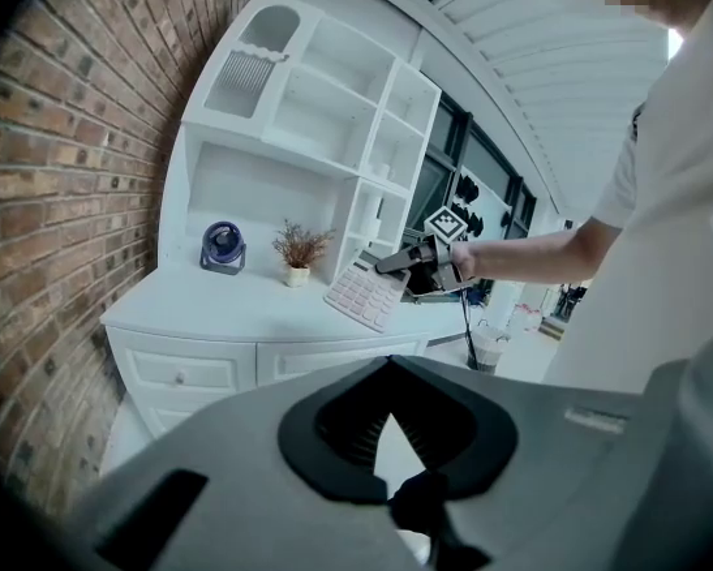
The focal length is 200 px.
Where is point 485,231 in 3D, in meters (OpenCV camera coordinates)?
(1.777, -0.728, 2.300)

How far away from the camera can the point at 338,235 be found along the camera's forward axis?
34.18 inches

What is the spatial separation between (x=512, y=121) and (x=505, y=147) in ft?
1.627

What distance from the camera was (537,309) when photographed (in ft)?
8.826

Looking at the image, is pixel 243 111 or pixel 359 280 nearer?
pixel 359 280

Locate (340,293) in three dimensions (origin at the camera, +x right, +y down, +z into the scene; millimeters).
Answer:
(-26, 14, 333)

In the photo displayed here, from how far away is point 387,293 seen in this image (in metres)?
0.350

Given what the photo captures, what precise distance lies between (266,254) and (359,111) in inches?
32.56

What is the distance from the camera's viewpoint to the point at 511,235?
2574mm

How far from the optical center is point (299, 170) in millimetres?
865

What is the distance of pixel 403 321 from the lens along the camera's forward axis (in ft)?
2.437

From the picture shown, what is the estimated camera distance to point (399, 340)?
2.168ft

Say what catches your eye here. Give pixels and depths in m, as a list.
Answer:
- calculator [366, 292]: 0.343 m

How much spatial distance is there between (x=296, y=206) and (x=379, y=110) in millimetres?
600

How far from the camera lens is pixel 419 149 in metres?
0.802

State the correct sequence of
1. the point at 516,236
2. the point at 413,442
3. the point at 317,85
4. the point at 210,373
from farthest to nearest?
the point at 516,236 → the point at 317,85 → the point at 210,373 → the point at 413,442

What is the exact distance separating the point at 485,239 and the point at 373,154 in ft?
7.385

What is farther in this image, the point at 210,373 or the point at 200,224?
the point at 200,224
